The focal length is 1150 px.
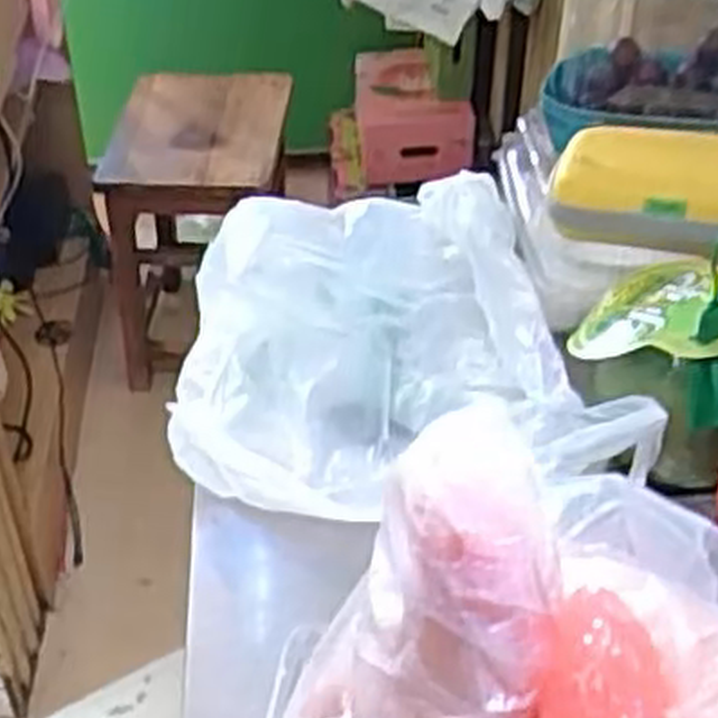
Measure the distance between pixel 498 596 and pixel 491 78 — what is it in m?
1.979

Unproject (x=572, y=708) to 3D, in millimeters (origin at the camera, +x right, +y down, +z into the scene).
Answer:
(24, 39, 129)

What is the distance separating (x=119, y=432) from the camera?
6.734 ft

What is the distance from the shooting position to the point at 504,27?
6.212ft

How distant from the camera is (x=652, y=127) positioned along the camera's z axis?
841 millimetres

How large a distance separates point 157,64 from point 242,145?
0.701 metres

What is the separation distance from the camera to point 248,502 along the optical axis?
29.34 inches

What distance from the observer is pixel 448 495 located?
0.124 metres

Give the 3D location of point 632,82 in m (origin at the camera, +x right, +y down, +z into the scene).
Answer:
(0.196, -0.200, 0.899)

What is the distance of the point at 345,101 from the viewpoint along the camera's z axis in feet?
7.668

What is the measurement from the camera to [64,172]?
2.197 metres

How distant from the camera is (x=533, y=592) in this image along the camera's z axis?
0.127 metres

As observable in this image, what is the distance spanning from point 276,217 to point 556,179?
0.214 metres

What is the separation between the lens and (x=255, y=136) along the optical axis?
6.025 feet

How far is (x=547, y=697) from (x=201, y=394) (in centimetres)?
69.7

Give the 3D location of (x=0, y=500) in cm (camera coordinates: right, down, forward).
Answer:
(-45.6, 18.0, 140.8)
